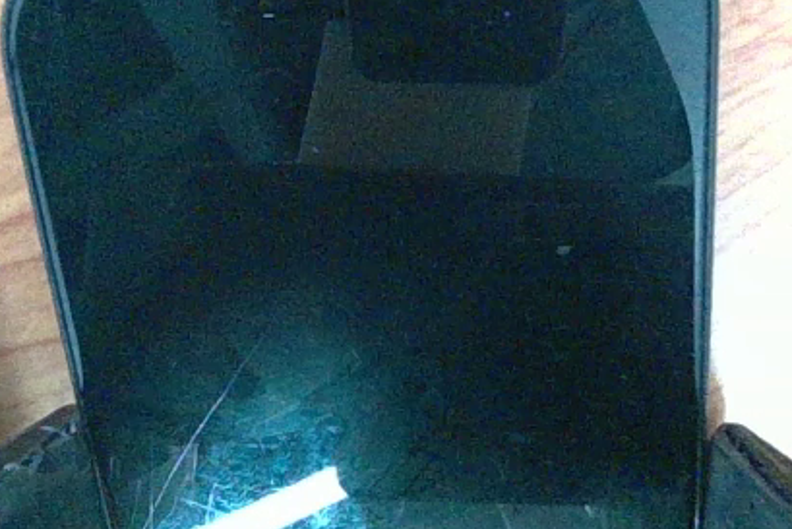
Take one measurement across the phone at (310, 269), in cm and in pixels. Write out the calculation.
Real size ≈ 6.9 cm
Opposite edges: (49, 269), (709, 269)
Size in the image = 709 - 49 = 660 px
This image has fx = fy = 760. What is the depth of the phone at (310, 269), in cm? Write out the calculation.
Distance = focal length × real size / size in the image = 760 × 6.9 / 660 = 7.9 cm
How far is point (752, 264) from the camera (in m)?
0.089
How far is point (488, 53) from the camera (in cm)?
7.4
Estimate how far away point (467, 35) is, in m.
0.073
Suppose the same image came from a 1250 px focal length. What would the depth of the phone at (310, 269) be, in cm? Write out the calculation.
Distance = focal length × real size / size in the image = 1250 × 6.9 / 660 = 13.1 cm
